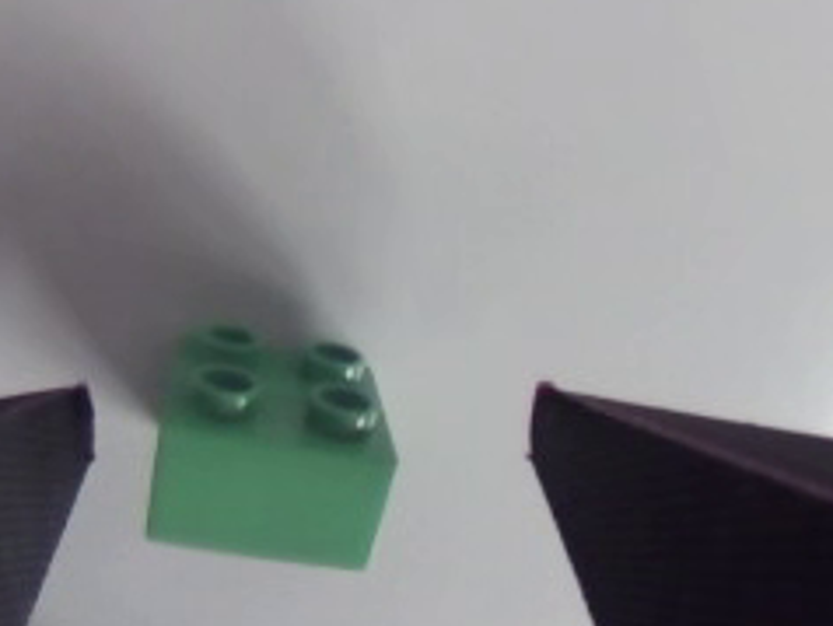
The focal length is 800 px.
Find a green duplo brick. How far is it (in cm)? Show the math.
Location: (271, 445)
Edges: (157, 427), (392, 466)
Apparent span = √((392 - 157)² + (466 - 427)²) = 238 px
Real span ≈ 3.0 cm
Depth = focal length · real span / apparent span = 800 · 3.0 / 238 = 10.1 cm
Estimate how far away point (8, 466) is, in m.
0.081
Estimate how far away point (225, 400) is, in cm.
10.1
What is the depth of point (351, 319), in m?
0.129
